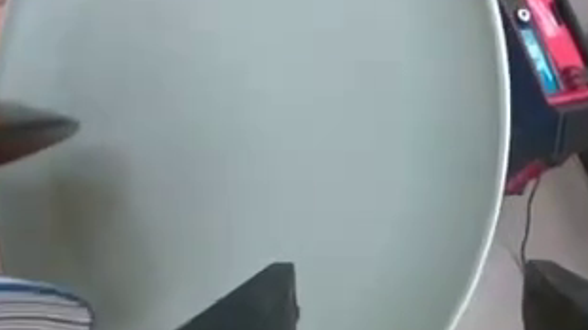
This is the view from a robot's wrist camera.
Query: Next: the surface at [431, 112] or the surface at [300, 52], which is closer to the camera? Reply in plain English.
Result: When the surface at [431, 112] and the surface at [300, 52] are compared by distance to the camera, the closer is the surface at [431, 112].
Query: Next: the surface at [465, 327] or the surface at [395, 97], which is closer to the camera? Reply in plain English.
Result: When the surface at [465, 327] and the surface at [395, 97] are compared by distance to the camera, the closer is the surface at [395, 97].
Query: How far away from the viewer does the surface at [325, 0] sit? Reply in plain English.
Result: The z-distance from the camera to the surface at [325, 0] is 21.6 centimetres.
